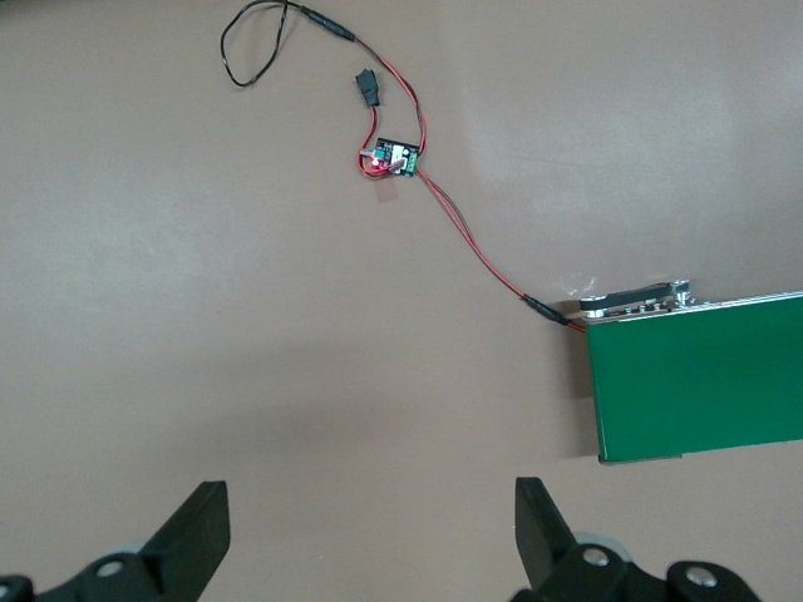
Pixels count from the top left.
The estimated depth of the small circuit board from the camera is twenty-one inches.
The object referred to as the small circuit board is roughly two inches long.
